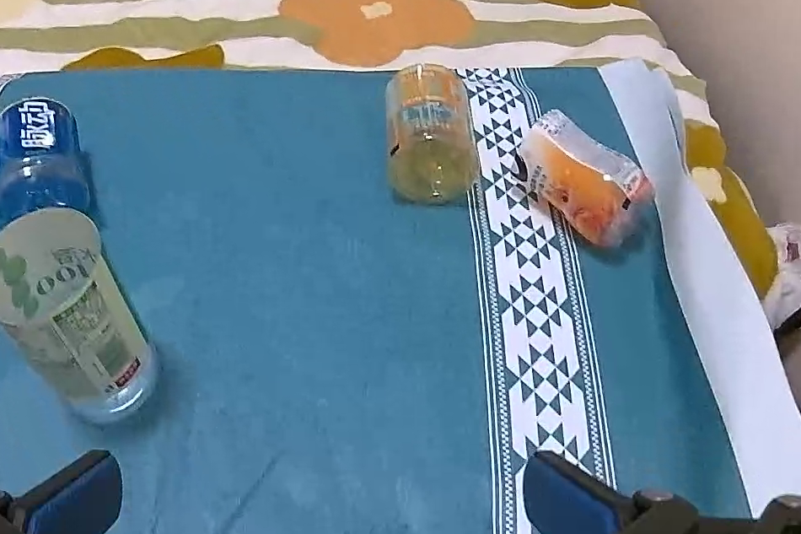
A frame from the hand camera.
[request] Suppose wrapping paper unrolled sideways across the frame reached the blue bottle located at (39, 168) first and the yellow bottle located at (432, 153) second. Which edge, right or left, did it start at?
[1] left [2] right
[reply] [1] left
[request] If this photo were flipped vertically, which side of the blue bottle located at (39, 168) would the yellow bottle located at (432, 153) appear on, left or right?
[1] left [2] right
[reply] [2] right
